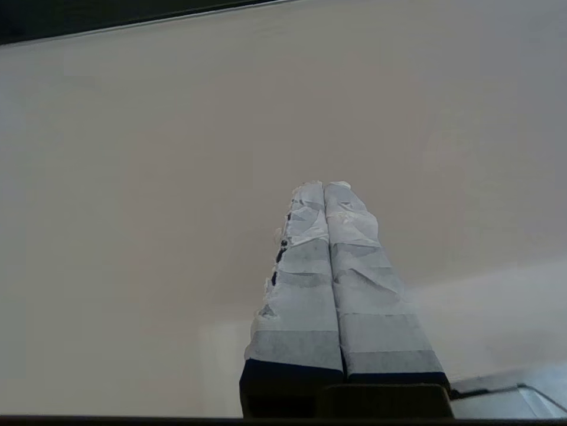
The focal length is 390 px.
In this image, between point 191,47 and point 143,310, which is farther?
point 191,47

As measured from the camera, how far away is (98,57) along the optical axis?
0.931 feet

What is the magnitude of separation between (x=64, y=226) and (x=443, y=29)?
28.7cm

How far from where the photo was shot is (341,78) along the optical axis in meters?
0.262

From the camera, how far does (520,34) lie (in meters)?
0.267

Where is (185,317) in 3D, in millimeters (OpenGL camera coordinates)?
(-53, -56, -206)

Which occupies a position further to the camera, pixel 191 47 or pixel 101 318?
pixel 191 47

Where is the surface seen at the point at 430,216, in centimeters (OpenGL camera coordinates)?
(8.4, -0.2, -21.9)

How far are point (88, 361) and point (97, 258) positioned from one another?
0.183 feet

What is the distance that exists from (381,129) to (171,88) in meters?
0.146

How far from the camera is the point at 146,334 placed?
20.3 centimetres

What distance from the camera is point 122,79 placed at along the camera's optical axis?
27.4cm

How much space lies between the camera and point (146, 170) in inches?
9.59

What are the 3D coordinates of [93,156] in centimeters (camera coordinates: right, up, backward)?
(-12.3, 3.6, -25.0)

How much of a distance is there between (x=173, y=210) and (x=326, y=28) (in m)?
0.172

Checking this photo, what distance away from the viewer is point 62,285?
0.715 feet

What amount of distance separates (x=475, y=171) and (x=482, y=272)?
62mm

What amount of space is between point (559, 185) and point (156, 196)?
0.789 feet

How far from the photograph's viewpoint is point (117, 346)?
20.2 centimetres

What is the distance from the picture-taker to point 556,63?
0.256 meters

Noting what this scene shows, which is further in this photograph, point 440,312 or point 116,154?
point 116,154
